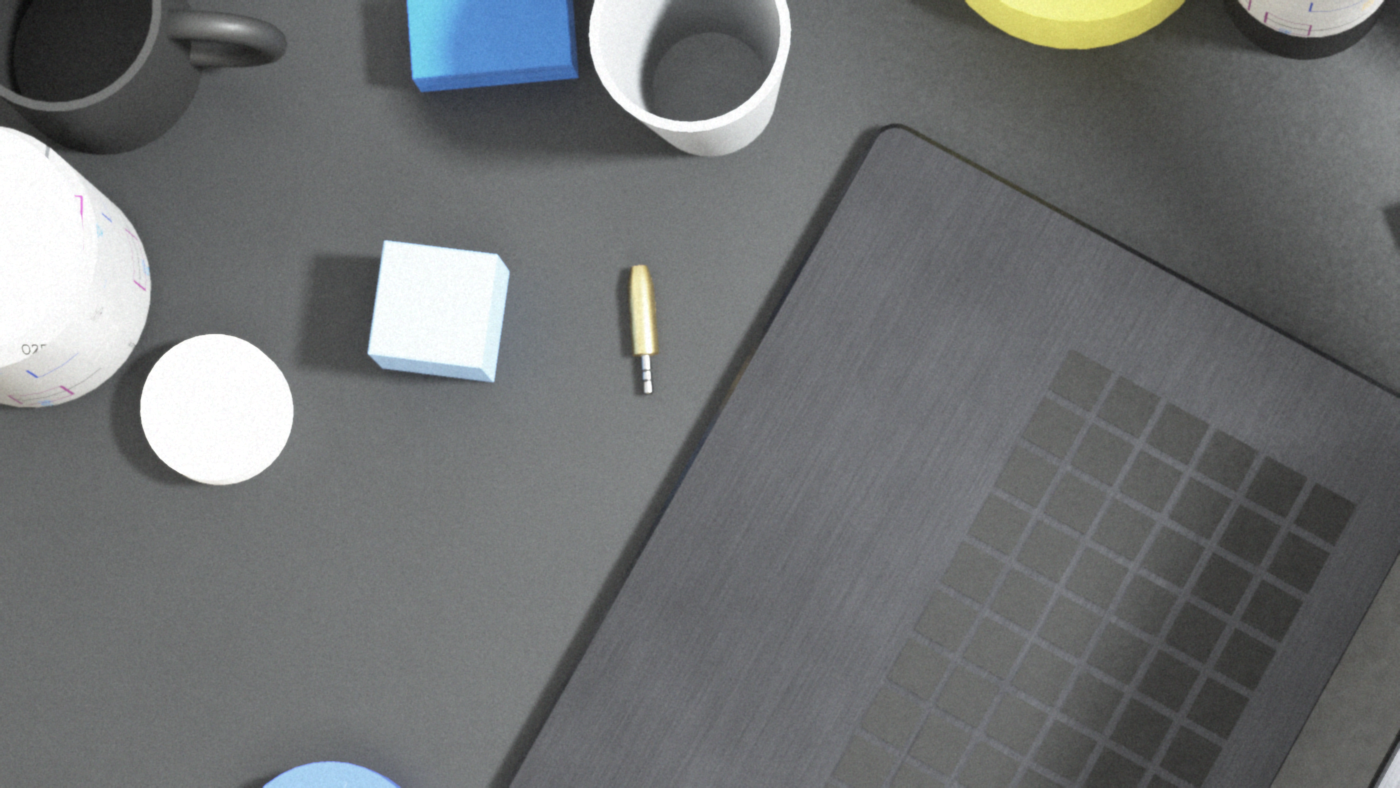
- estimated 3D distance, the mug near (104, 51) to the spot at pixel (878, 727): 0.4 meters
- the mug near (104, 51) z-depth: 1.7 meters
- depth of the cup near (693, 66): 1.7 meters
- the block near (438, 311) distance from lens: 1.6 meters
- range to the spot at pixel (268, 473): 1.7 meters
- distance from camera to the cap near (216, 409): 1.7 meters
